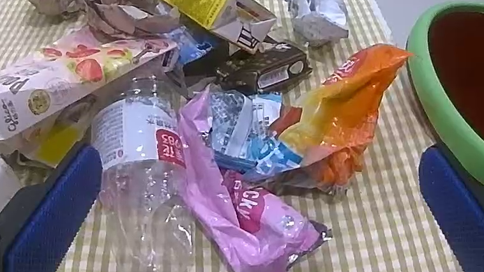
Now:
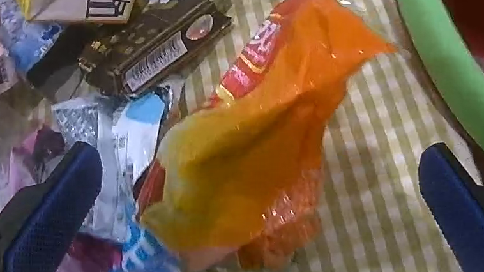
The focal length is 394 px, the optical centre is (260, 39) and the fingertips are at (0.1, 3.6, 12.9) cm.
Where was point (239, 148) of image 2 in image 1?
[345, 96]
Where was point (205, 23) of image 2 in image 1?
[299, 66]
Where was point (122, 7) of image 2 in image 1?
[254, 44]
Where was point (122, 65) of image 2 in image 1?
[258, 71]
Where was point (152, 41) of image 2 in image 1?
[276, 64]
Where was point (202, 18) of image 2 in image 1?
[299, 62]
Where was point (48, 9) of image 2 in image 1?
[220, 28]
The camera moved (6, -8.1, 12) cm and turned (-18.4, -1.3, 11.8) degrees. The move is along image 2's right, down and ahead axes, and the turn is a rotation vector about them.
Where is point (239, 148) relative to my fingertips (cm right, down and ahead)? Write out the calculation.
In image 1: (345, 96)
Lens distortion: small
Without the rotation = (345, 96) rotated by (18.4, 1.3, -11.8) degrees = (352, -51)
Shift in y = -51 - 148 = -199 px
Pixels from centre = -51 - 39 = -90 px
Depth = (focal length * move down - pixels from centre * move ahead) / shift = (394 * (-8.1) - (-90) * 12) / (-199) = (-3191.4 - (-1080)) / (-199) = -2111.4 / (-199) = 10.6 cm
Right of the camera = (x - centre x) * depth / focal length = (239 - 260) * 10.6 / 394 = -0.6 cm
Down from the camera = (y - centre y) * depth / focal length = (148 - 39) * 10.6 / 394 = 2.9 cm
Offset = (right, down, depth) - fingertips = (-0.6, 2.9, 10.6) - (0.1, 3.6, 12.9) = (-0.7, -0.7, -2.3) cm
Between the fingers? maybe
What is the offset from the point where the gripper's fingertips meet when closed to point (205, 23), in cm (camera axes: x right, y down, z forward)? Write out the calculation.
In image 1: (299, 66)
Lens distortion: small
Without the rotation = (299, 66) rotated by (18.4, 1.3, -11.8) degrees = (301, -72)
Shift in x = 301 - 205 = 96 px
Pixels from centre = 301 - 260 = 41 px
Depth = (focal length * move right - pixels from centre * move ahead) / shift = (394 * 6 - 41 * 12) / 96 = (2364 - 492) / 96 = 1872 / 96 = 19.5 cm
Right of the camera = (x - centre x) * depth / focal length = (205 - 260) * 19.5 / 394 = -2.7 cm
Down from the camera = (y - centre y) * depth / focal length = (23 - 39) * 19.5 / 394 = -0.8 cm
Offset = (right, down, depth) - fingertips = (-2.7, -0.8, 19.5) - (0.1, 3.6, 12.9) = (-2.8, -4.4, 6.6) cm
Between the fingers? no
